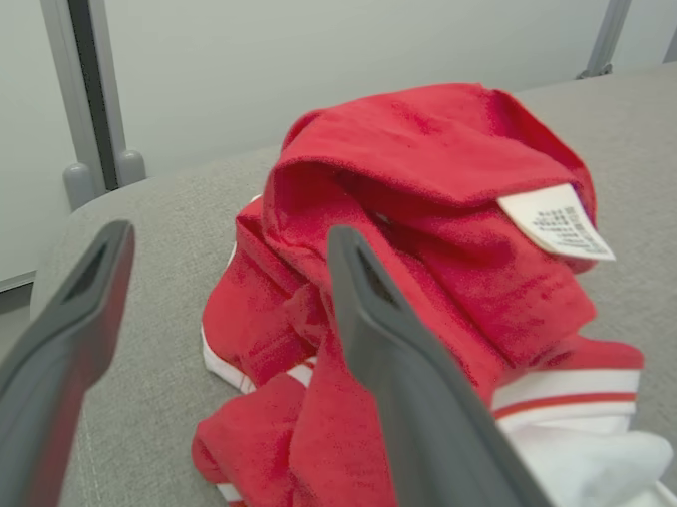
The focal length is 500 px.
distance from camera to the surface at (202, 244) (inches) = 13.3
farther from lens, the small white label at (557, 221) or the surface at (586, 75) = surface at (586, 75)
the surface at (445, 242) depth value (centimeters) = 18.6
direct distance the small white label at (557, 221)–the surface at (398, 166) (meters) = 0.057
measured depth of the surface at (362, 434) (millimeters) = 167
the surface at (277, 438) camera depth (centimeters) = 19.0
